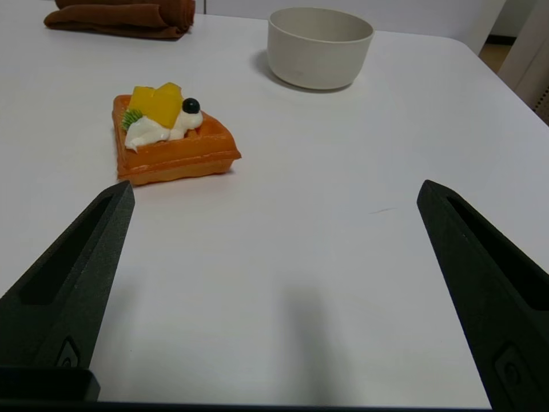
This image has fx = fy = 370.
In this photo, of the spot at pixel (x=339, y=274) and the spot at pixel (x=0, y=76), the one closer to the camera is the spot at pixel (x=339, y=274).
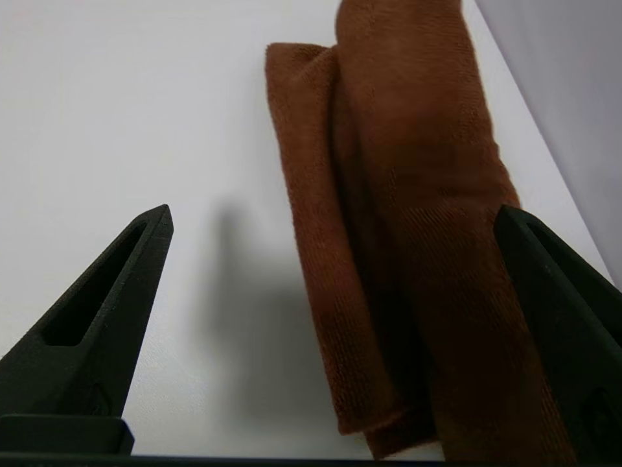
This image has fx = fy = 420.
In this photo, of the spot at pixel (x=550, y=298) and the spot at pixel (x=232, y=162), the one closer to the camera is the spot at pixel (x=550, y=298).
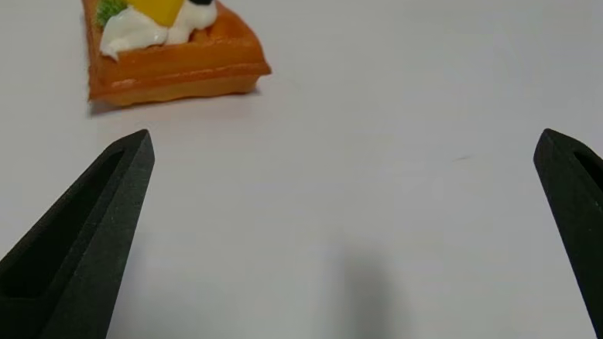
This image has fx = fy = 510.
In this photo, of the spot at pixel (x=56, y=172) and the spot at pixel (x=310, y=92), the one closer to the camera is the spot at pixel (x=56, y=172).
